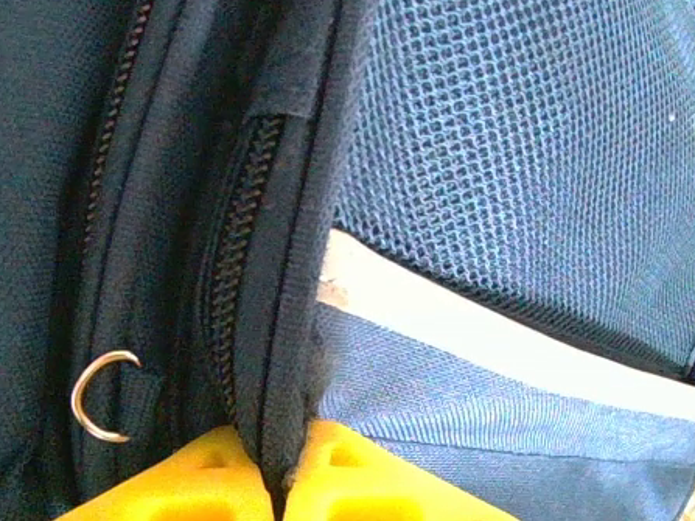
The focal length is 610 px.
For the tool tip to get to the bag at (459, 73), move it 3 centimeters right, 5 centimeters up and 2 centimeters forward.
